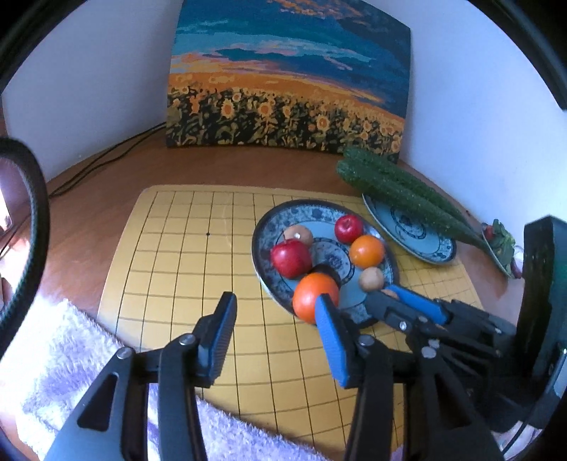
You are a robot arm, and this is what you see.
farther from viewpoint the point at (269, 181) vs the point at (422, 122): The point at (422, 122).
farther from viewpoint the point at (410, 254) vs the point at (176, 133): The point at (176, 133).
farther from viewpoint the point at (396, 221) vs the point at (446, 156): The point at (446, 156).
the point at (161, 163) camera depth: 27.7 cm.
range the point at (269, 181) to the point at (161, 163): 16.5 cm.
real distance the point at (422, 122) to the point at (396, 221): 36.3 cm.
